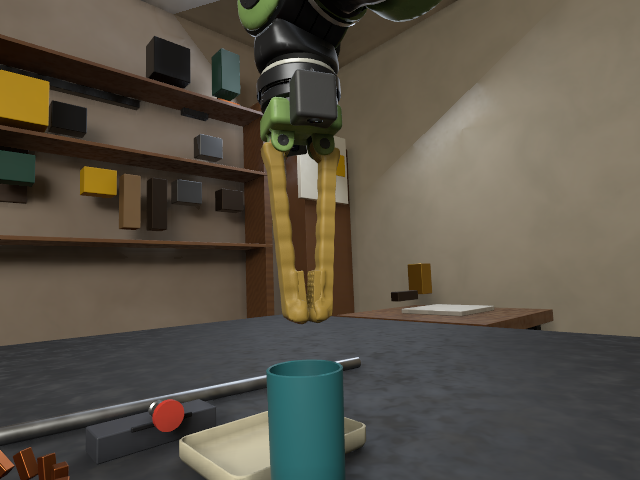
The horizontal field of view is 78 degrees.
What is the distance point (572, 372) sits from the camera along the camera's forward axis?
2.389 feet

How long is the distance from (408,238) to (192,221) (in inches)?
60.56

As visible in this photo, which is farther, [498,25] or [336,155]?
[498,25]

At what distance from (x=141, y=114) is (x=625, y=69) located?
272.4cm

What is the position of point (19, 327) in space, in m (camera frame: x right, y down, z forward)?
(-1.522, 0.443, 2.019)

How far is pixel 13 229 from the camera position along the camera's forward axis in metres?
2.04

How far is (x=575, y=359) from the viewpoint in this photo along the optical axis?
83.1cm

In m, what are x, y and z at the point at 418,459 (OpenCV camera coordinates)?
(0.101, 0.226, 0.410)

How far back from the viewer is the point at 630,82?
6.533 ft

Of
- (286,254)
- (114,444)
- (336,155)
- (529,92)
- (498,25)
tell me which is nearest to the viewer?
(286,254)

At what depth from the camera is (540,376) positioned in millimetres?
709

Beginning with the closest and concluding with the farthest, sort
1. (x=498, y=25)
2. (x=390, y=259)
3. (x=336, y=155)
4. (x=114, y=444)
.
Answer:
(x=336, y=155) < (x=114, y=444) < (x=498, y=25) < (x=390, y=259)

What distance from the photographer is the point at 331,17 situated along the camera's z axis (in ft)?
1.08

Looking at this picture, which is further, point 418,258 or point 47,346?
point 418,258

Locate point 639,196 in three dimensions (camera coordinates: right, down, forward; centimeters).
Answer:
(156.1, -21.3, 194.9)

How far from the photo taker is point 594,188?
2088 millimetres

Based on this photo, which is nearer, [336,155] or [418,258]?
[336,155]

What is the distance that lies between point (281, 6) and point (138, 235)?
2.41 m

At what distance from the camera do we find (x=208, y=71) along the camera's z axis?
2.88 m

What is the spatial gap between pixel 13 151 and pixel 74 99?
0.45 m

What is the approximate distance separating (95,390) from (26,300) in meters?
1.72

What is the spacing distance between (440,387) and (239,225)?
2.43m

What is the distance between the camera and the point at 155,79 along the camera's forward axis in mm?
2376
